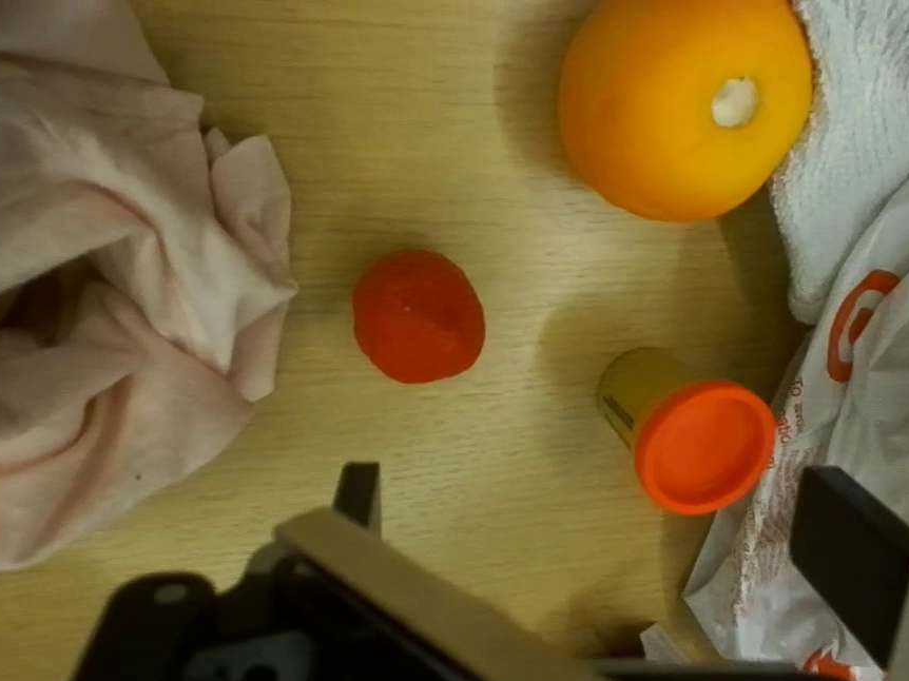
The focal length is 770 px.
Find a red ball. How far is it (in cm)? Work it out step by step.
Pixel: (420, 316)
Opposite edges: (408, 249), (427, 381)
Size in pixels = sqrt((427 - 408)^2 + (381 - 249)^2) = 133 px
Physical size: about 4.5 cm
Distance from the camera = focal length * physical size / size in pixels = 770 * 4.5 / 133 = 26.1 cm
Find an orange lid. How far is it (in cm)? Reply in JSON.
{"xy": [704, 449], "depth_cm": 27.8}
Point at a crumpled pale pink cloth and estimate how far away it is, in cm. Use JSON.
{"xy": [82, 368], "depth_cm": 20.8}
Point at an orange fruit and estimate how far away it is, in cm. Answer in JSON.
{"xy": [683, 105], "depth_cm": 21.0}
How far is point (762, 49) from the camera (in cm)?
21.0
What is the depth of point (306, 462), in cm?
30.2
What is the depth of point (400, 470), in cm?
31.3
